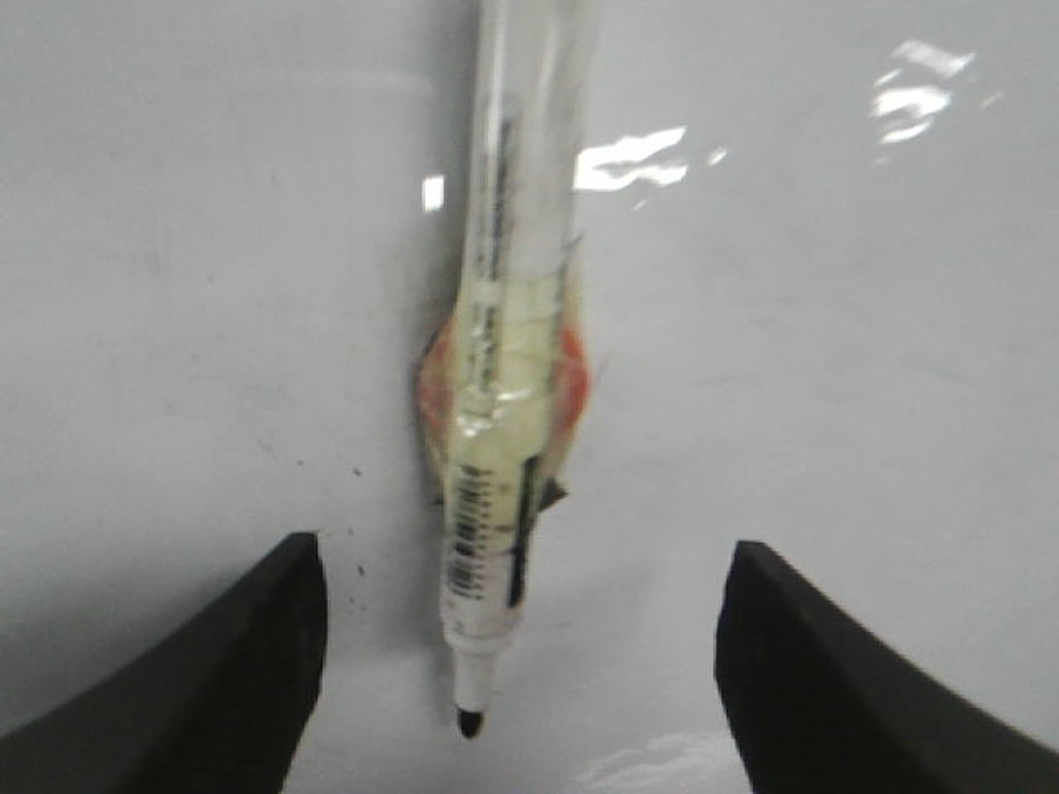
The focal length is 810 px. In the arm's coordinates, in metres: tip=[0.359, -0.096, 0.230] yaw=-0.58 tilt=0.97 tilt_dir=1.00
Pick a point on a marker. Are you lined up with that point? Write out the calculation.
Marker: pixel (505, 381)
Where the gripper would land, going straight down: (517, 706)
Gap right in the picture ~ -0.004 m
Gap up in the picture ~ 0.030 m
Picture right, in the arm's axes = (cos(yaw), sin(yaw)) = (cos(-0.58), sin(-0.58)) = (0.836, -0.548)
Picture up, in the arm's axes = (-sin(yaw), cos(yaw)) = (0.548, 0.836)
Move = gap right * picture right + gap up * picture up = -0.004 * (0.836, -0.548) + 0.030 * (0.548, 0.836) = (0.013, 0.027) m
New position = tip + move = (0.359, -0.096) + (0.013, 0.027) = (0.372, -0.069) m
Distance to move = sqrt(0.013**2 + 0.027**2) = 0.030 m
Lined up (within 0.02 m)? 0.030 >= 0.02, so no
